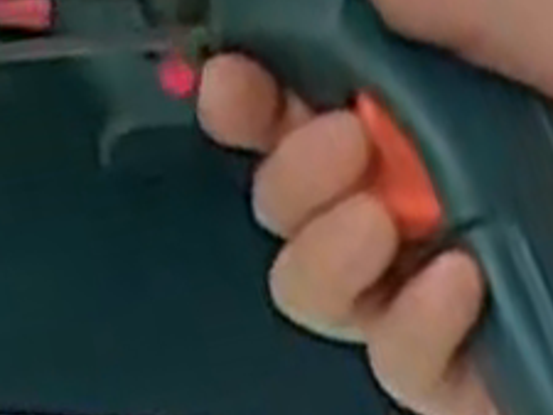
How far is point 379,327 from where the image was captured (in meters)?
0.368

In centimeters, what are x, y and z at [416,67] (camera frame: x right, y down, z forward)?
(2.7, -2.7, 36.2)

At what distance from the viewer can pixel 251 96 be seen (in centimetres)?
37.2

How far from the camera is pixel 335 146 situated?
0.351 metres

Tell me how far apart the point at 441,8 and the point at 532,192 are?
0.040 m

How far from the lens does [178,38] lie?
371 mm

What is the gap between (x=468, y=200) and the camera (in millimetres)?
357

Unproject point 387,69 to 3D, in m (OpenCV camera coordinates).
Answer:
(0.021, -0.027, 0.361)

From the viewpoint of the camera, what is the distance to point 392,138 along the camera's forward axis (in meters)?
0.358

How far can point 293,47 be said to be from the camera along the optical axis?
365 millimetres

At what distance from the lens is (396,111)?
362 millimetres

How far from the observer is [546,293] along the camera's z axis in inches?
13.83

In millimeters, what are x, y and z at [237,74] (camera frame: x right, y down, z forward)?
(-8, -26, 368)
